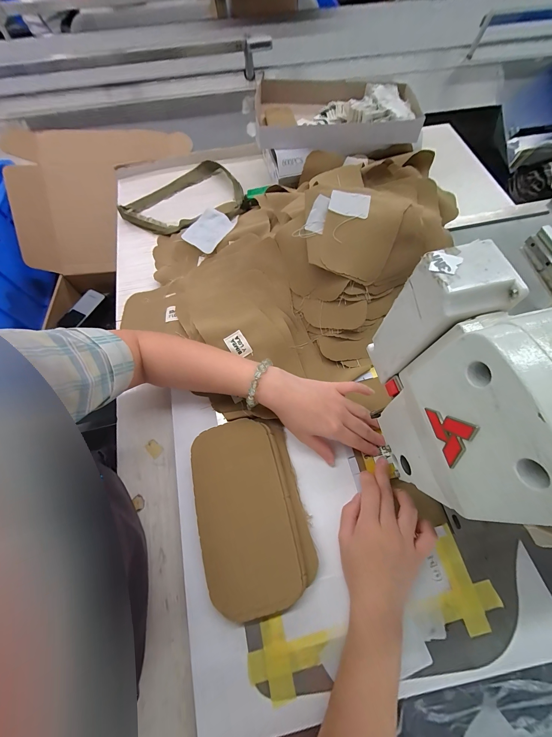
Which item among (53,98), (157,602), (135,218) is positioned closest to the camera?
(157,602)

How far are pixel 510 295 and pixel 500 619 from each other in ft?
1.167

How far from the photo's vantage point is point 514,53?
36.29 inches

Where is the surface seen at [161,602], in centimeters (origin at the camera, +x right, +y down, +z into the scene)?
(-13.4, 27.5, 31.5)

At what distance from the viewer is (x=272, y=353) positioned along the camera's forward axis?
1.261 feet

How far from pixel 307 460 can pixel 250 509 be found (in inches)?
3.65

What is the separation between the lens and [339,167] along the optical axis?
1.675 ft

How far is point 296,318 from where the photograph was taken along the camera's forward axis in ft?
1.368

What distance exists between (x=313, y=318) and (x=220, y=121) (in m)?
0.862

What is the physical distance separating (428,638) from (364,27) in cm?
177.5

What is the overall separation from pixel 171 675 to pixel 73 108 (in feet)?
4.168

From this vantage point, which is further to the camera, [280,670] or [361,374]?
[361,374]

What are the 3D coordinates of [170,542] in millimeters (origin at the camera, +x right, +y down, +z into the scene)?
(-134, 220, 341)

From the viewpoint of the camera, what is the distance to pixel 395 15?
1.083 meters

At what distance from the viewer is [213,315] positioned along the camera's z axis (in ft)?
1.351

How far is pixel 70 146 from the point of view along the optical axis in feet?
2.112

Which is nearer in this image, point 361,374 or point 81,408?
point 81,408

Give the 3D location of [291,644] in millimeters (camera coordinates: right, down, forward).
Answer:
(17, 292, 284)

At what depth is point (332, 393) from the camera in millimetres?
336

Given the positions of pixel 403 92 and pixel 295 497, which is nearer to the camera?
pixel 295 497

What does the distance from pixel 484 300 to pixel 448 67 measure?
4.544 ft

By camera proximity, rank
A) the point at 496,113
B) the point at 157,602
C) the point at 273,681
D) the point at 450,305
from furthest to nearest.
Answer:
the point at 496,113
the point at 157,602
the point at 273,681
the point at 450,305

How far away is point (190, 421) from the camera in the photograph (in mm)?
380
